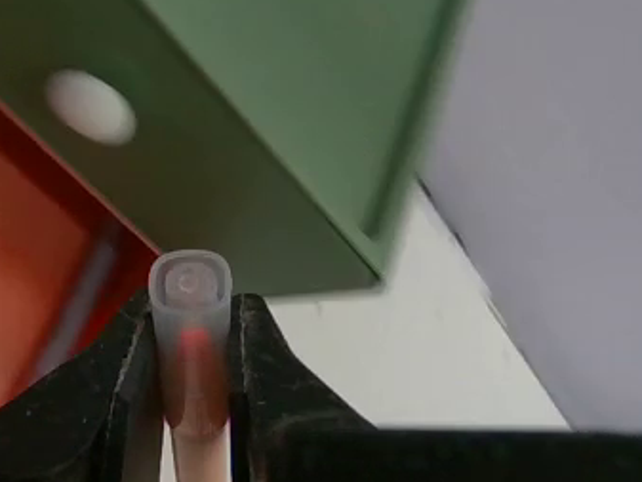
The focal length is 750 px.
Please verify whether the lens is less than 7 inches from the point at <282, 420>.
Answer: Yes.
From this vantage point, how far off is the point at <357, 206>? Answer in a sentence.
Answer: From the lens, the point at <357, 206> is about 21.7 centimeters away.
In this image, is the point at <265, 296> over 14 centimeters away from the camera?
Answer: Yes.
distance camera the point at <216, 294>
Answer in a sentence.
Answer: The range from the camera to the point at <216, 294> is 11.6 centimeters.
